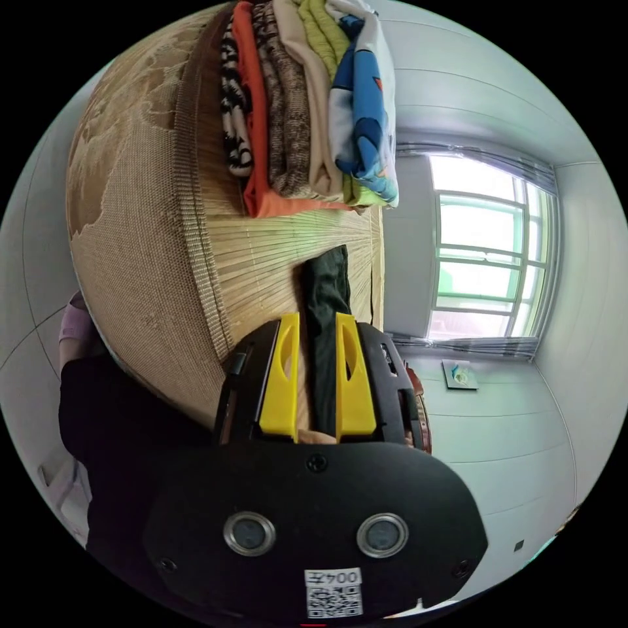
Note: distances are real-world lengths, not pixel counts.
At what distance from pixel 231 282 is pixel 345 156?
132 millimetres

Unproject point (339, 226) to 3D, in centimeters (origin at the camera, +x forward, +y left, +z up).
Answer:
(43.5, -5.5, 23.7)

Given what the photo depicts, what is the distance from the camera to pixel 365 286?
828 mm

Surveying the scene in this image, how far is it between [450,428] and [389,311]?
6.449ft

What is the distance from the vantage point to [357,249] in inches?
25.43

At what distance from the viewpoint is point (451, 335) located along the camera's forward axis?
2734 mm

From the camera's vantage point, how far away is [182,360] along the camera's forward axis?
0.139 meters

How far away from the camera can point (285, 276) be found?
0.229 meters

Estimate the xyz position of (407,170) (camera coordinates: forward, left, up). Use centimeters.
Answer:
(185.2, -123.3, 204.2)

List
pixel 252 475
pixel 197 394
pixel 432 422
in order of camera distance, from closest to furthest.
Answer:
pixel 252 475
pixel 197 394
pixel 432 422

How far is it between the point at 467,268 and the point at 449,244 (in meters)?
0.499

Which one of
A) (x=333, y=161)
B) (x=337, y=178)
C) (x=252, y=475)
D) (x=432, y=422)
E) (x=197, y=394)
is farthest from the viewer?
(x=432, y=422)

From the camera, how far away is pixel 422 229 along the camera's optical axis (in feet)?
7.122

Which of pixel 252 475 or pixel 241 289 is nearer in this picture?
pixel 252 475

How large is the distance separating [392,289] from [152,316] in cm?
294.0

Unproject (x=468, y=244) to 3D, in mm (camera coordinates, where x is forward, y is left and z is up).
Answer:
(2000, -2166, 1082)

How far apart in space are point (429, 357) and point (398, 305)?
1.137 meters

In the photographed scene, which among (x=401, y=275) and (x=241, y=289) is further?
(x=401, y=275)

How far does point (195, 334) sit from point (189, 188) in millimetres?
112

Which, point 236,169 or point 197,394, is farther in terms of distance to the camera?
point 197,394

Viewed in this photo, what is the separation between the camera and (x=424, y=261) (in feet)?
7.737

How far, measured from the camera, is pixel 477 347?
2.484 metres

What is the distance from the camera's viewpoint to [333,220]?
39.7 centimetres
